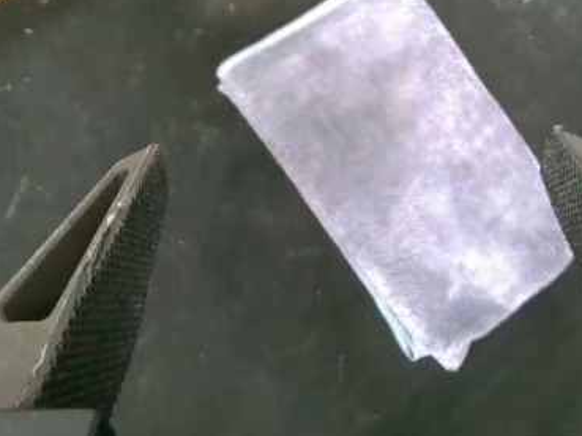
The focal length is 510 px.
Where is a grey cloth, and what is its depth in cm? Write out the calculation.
Position in the image: (360, 95)
Edges: (303, 16), (510, 313)
Size in the image = sqrt((510 - 303)**2 + (313 - 16)**2) = 362 px
Physical size ~ 17.9 cm
Depth = focal length * physical size / size in the image = 510 * 17.9 / 362 = 25.2 cm
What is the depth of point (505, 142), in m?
0.263
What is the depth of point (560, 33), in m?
0.292
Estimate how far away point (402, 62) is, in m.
0.262
